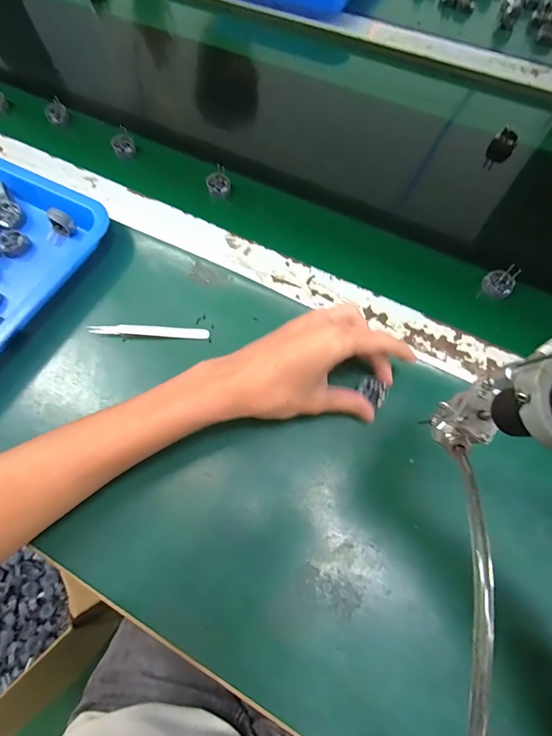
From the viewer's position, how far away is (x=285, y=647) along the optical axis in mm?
259

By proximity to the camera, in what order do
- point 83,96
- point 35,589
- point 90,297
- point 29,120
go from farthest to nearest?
point 83,96 > point 35,589 > point 29,120 > point 90,297

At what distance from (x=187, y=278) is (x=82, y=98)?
44.05 inches

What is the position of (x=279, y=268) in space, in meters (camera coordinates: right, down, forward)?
(0.004, -0.105, 0.381)

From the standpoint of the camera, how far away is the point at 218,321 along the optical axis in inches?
13.97

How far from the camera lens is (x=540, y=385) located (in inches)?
5.21

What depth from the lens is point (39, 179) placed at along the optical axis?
37.8 cm

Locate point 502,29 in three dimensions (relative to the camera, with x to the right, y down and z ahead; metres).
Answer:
(0.346, -0.517, 0.548)

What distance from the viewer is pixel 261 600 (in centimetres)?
27.0

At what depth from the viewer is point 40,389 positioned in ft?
1.09

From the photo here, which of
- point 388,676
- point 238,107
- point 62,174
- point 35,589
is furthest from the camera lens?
point 238,107

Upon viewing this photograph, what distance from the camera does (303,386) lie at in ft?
0.85

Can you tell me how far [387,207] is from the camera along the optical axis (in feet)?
4.07

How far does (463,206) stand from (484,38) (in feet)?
1.59

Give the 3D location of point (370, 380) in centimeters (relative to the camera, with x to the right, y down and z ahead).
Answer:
(8.3, 1.1, 31.8)

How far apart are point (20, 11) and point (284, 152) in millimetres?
767

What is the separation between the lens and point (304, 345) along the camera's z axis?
25.3 cm

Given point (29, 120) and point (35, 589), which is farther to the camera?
point (35, 589)

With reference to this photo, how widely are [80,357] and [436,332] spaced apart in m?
0.34

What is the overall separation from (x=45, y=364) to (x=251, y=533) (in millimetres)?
252

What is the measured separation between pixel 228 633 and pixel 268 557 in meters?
0.06

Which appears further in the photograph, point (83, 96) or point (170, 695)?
point (83, 96)

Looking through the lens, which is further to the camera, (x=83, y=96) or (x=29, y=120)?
(x=83, y=96)
